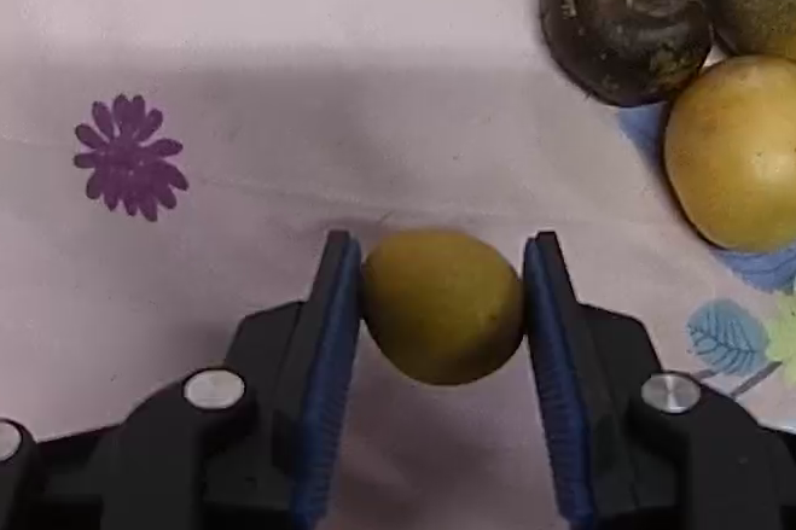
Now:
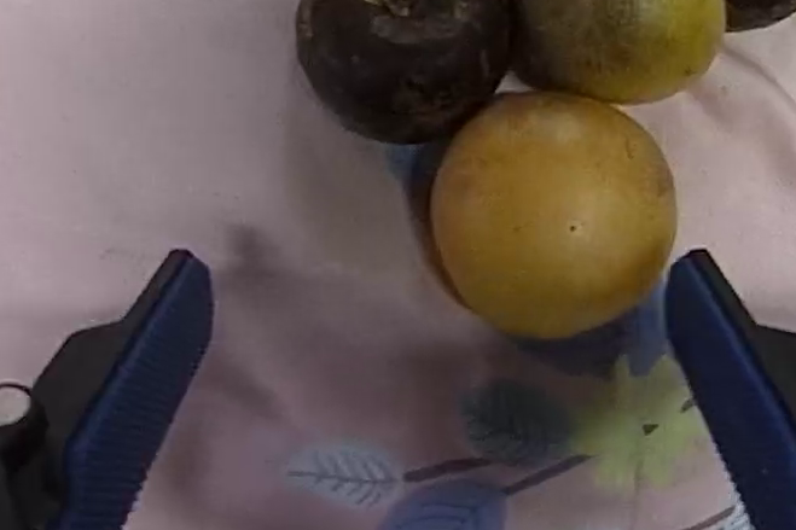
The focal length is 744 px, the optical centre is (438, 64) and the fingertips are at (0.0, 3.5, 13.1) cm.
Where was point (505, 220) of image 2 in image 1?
[746, 149]
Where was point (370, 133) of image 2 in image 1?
[614, 96]
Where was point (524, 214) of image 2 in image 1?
[761, 143]
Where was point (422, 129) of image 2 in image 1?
[663, 88]
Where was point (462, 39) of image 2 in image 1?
[694, 14]
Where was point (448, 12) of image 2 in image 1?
out of view
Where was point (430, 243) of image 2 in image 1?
[667, 185]
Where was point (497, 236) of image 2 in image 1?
[740, 163]
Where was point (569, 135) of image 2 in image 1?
[783, 81]
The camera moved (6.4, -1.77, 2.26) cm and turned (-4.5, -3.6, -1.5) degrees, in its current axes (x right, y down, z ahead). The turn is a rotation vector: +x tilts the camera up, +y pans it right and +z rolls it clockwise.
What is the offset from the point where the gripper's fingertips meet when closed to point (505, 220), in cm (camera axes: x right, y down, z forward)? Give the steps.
In image 1: (746, 149)
Lens distortion: too large to triangulate
Estimated depth ≈ 12.4 cm
Right of the camera = (x - centre x) × depth / focal length = (505 - 438) × 12.4 / 744 = 1.1 cm
Down from the camera = (y - centre y) × depth / focal length = (220 - 64) × 12.4 / 744 = 2.6 cm
From the fingertips = (right, down, depth) - fingertips = (1.1, 2.6, 12.4) - (0.0, 3.5, 13.1) = (1.1, -0.9, -0.7) cm
Would the fingertips close on that exact spot? yes
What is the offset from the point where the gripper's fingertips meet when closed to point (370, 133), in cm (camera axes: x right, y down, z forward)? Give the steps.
In image 1: (614, 96)
Lens distortion: small
Corrected for the turn = (614, 96) rotated by (4.5, 3.6, 1.5) degrees = (664, 43)
Shift in x = 664 - 370 = 294 px
Pixels from centre = 664 - 438 = 226 px
Depth = (focal length × move right - pixels from centre × move ahead) / shift = (744 × 6.4 - 226 × 2.26) / 294 = (4761.6 - 510.76) / 294 = 4250.84 / 294 = 14.5 cm
Right of the camera = (x - centre x) × depth / focal length = (370 - 438) × 14.5 / 744 = -1.3 cm
Down from the camera = (y - centre y) × depth / focal length = (133 - 64) × 14.5 / 744 = 1.3 cm
From the fingertips = (right, down, depth) - fingertips = (-1.3, 1.3, 14.5) - (0.0, 3.5, 13.1) = (-1.3, -2.2, 1.4) cm
Would the fingertips close on that exact spot? no
